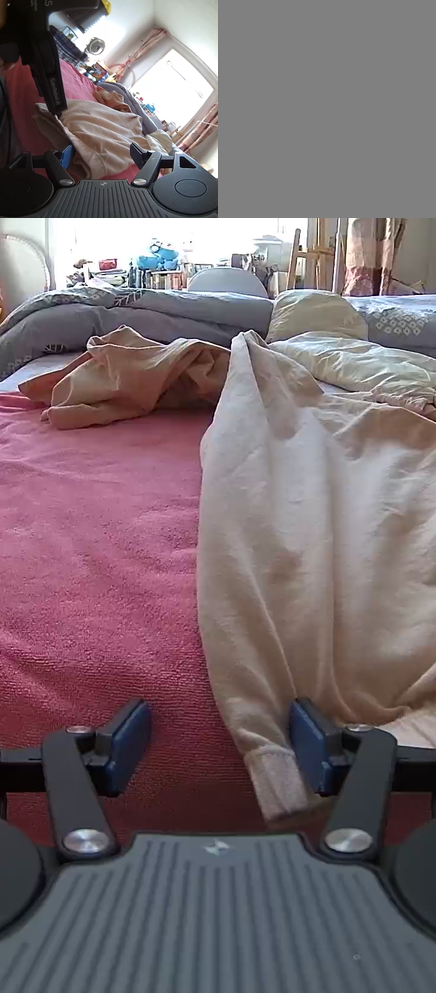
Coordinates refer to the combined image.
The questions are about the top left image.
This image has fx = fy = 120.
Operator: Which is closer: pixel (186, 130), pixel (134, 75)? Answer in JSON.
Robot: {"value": "pixel (186, 130)"}
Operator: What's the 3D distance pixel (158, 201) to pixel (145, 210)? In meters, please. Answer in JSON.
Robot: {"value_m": 0.01}
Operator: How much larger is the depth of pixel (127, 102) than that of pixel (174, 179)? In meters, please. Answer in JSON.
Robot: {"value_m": 1.21}
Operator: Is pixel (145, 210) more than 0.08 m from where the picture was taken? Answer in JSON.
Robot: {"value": false}
